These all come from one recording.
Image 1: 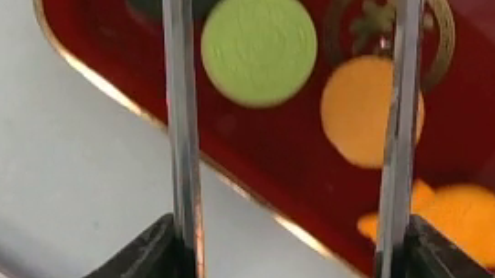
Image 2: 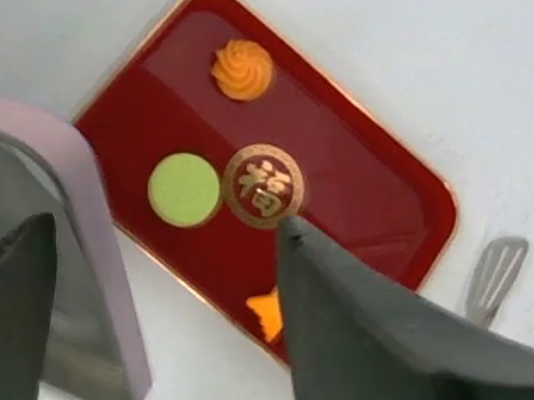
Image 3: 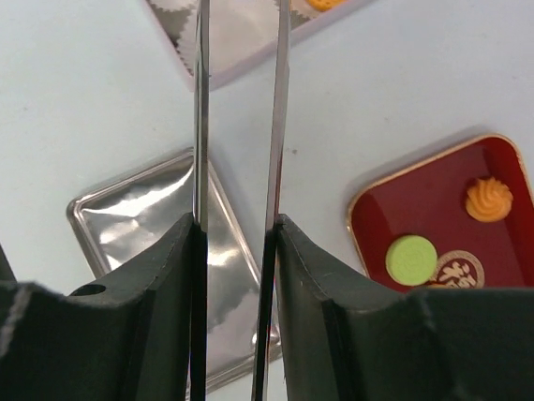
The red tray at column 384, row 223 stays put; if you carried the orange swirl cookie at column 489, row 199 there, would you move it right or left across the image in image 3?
left
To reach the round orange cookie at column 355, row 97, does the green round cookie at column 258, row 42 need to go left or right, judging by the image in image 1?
right
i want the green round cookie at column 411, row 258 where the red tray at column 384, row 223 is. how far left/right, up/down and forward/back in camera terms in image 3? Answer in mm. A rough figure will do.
left by 21 mm, then up by 30 mm, then forward by 4 mm
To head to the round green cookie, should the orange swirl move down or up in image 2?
down
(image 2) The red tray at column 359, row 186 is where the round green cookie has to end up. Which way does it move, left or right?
right
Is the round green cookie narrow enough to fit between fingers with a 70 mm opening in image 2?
yes
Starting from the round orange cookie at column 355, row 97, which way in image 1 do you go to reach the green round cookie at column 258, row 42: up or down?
up
